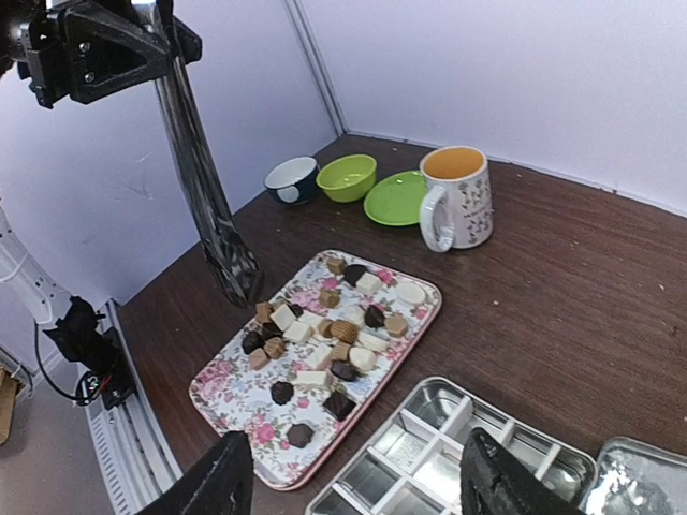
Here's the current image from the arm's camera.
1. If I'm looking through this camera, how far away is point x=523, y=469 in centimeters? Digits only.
6.7
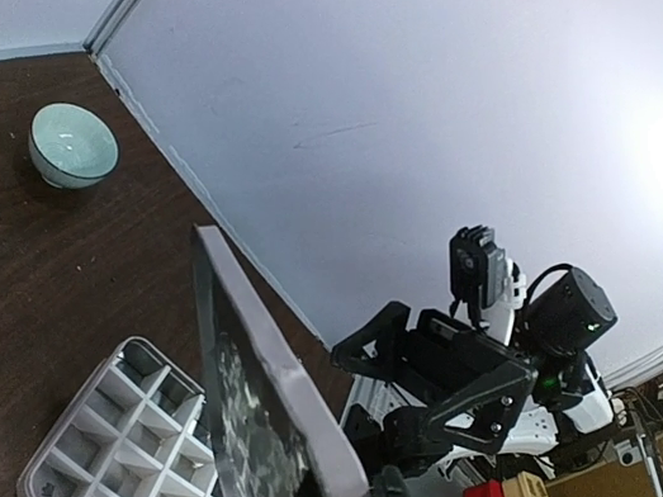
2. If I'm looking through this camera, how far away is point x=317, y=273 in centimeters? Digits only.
69.9
